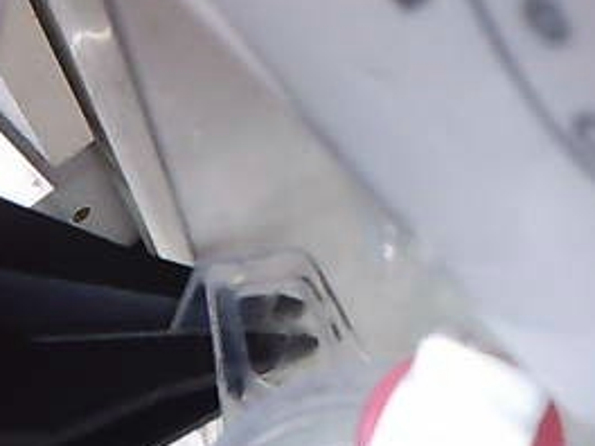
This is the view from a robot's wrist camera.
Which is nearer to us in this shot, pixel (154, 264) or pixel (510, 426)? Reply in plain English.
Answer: Pixel (510, 426) is closer.
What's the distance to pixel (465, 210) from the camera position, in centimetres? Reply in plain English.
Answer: Its depth is about 7.7 centimetres.
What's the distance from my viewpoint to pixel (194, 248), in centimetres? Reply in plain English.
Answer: It's roughly 19.6 centimetres from the lens.
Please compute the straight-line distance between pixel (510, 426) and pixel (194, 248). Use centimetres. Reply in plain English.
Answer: It comes to 10.7 centimetres.
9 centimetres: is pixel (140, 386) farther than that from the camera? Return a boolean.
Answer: True
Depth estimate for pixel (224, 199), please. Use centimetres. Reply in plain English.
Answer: About 16.5 centimetres.
